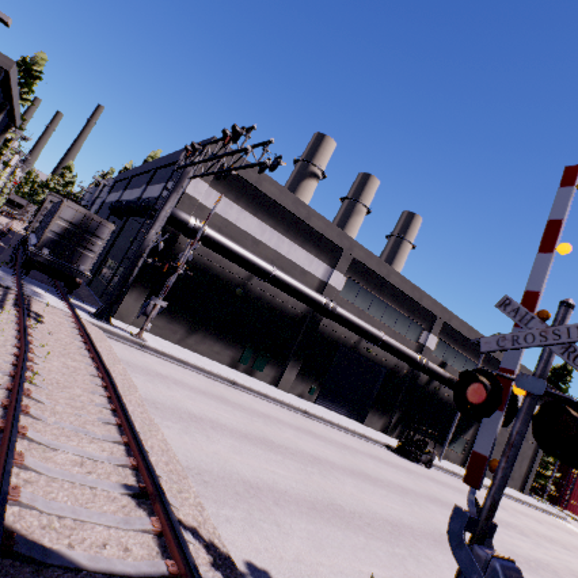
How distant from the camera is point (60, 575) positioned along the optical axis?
14.2 feet

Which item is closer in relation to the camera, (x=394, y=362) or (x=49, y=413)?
(x=49, y=413)

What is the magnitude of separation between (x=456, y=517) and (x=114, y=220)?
119 feet

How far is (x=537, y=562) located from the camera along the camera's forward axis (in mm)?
17361

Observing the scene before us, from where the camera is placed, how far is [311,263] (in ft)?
91.5

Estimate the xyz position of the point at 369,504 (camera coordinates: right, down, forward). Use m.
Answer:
(2.40, 6.34, 13.33)

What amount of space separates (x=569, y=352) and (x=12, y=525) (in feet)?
22.6

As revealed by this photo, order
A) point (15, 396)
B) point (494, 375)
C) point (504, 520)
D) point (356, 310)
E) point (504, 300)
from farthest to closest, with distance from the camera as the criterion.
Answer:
point (356, 310)
point (504, 520)
point (15, 396)
point (504, 300)
point (494, 375)

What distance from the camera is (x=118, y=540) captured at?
532 cm

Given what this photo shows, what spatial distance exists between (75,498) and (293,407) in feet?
61.9

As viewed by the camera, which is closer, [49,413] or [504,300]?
[504,300]

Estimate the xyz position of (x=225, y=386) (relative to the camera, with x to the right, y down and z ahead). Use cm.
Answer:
(-298, 454, 2089)

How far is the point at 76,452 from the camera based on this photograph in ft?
22.7

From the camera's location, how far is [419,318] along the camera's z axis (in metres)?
33.9

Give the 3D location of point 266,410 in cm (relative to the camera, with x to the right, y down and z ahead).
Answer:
(-101, 542, 1998)

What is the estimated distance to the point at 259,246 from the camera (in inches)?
1015

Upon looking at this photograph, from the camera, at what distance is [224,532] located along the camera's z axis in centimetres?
723

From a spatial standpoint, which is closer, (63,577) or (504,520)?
(63,577)

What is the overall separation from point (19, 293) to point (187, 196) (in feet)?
31.8

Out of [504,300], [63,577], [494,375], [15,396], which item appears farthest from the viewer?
[15,396]

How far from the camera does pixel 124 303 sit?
2210cm

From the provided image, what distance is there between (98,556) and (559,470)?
65.1 metres

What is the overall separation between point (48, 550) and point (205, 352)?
2071cm
